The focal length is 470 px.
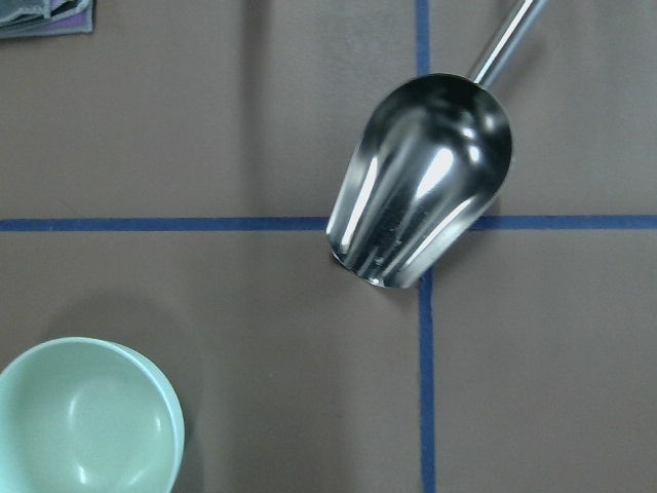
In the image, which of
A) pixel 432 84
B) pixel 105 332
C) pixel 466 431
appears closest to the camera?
pixel 432 84

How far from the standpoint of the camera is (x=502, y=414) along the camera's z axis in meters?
0.33

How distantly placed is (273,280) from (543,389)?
0.677 feet

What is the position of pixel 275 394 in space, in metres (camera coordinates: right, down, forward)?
(-0.040, 0.110, 0.348)

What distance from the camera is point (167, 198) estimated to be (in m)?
0.37

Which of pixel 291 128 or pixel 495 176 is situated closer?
pixel 495 176

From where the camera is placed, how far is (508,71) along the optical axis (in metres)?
0.35

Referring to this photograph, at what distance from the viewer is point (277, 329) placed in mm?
352

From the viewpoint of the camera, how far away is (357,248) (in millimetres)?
335

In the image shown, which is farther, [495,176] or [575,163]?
[575,163]

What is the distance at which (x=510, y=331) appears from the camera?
33.6 centimetres

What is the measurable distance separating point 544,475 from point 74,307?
0.37 meters

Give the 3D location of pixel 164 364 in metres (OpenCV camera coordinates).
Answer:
(-0.125, 0.090, 0.359)

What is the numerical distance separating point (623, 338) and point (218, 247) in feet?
0.97

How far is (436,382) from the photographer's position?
1.110 feet

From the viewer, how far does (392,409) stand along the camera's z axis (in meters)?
0.34

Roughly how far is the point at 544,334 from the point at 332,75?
0.801ft

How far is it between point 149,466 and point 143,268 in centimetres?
14.5

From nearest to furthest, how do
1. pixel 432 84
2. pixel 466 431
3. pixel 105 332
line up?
pixel 432 84 < pixel 466 431 < pixel 105 332

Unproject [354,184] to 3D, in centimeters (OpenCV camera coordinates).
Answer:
(1.7, -4.2, 32.6)

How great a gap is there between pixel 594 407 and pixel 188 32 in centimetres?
40.9

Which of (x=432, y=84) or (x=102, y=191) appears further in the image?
(x=102, y=191)

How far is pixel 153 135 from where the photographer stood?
37.0 cm
